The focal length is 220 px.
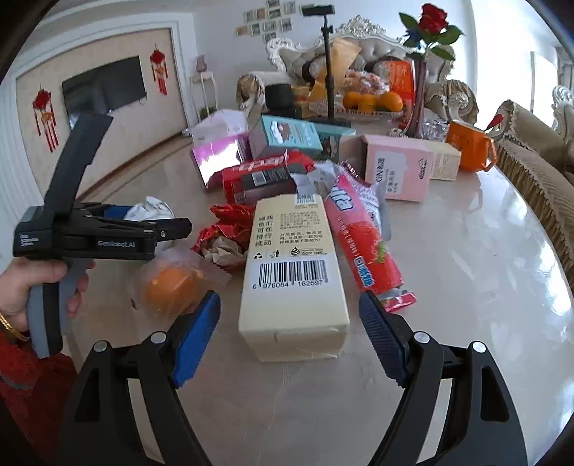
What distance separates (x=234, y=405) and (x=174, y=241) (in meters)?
0.164

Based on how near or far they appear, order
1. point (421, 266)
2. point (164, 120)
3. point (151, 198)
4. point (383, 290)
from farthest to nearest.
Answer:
1. point (164, 120)
2. point (151, 198)
3. point (421, 266)
4. point (383, 290)

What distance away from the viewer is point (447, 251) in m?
0.161

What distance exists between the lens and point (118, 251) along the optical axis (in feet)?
0.377

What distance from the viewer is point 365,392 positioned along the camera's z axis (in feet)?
0.300

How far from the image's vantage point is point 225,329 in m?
0.129

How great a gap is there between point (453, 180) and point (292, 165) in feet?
0.812

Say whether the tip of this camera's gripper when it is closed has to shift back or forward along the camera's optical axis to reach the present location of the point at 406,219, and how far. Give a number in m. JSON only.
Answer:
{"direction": "forward", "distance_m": 0.070}

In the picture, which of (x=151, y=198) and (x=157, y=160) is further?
(x=157, y=160)

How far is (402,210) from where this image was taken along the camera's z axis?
8.37 inches

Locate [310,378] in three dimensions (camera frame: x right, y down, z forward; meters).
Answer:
(0.011, 0.078, 0.101)

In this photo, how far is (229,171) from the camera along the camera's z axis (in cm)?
23.6

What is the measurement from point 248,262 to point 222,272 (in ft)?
0.175

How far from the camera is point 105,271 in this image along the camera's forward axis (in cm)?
17.4

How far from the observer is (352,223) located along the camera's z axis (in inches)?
5.47

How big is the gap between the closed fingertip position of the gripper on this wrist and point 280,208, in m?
0.055

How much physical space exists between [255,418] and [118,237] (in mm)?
138

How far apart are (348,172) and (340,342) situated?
14.4cm

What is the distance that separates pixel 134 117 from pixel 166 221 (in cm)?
325.9

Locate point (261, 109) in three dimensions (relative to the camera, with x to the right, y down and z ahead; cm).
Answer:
(-21.5, -92.1, 141.2)

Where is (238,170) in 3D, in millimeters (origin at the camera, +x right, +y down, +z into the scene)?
(-59, -73, 234)

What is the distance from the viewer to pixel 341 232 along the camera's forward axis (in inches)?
5.50

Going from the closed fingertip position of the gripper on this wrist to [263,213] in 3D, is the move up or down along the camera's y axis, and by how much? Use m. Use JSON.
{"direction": "up", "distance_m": 0.050}

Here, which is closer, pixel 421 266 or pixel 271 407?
pixel 271 407

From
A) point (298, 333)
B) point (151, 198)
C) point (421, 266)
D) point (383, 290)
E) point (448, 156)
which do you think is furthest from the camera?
point (448, 156)

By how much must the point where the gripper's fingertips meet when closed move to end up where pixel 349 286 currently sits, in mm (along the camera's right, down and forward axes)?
(40, 0, 18)

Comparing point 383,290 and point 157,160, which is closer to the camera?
point 383,290
